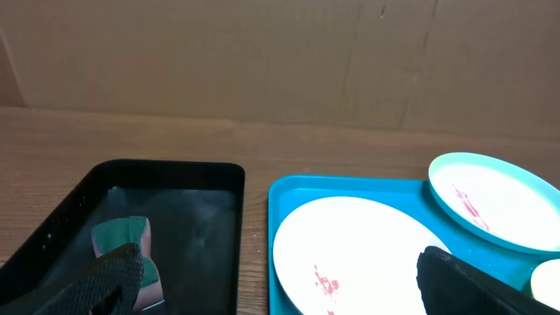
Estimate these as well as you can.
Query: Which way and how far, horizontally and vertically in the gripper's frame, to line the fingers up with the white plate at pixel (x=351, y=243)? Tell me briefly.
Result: It's 78 millimeters to the right and 155 millimeters down.
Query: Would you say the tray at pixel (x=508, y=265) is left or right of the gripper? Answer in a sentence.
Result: For alignment with the tray at pixel (x=508, y=265), the direction of travel is right.
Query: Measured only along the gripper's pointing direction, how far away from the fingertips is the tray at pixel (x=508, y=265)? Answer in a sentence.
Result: The approach depth from the fingertips to the tray at pixel (x=508, y=265) is about 159 millimeters.
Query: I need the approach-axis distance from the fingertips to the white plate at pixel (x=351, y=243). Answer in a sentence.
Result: Depth-wise, along the approach, the white plate at pixel (x=351, y=243) lies in front of the fingers by 174 millimeters.
